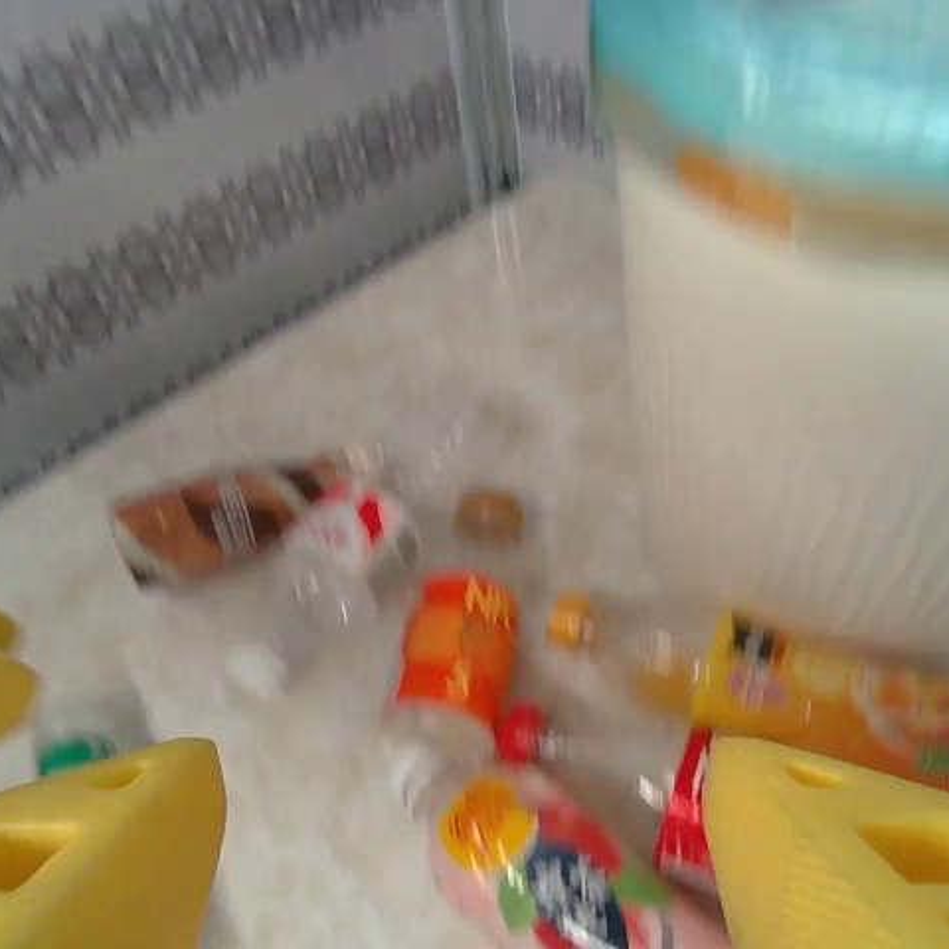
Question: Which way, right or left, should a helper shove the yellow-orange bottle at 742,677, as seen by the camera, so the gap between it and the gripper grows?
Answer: right

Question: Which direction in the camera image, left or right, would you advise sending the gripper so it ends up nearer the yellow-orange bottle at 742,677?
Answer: right

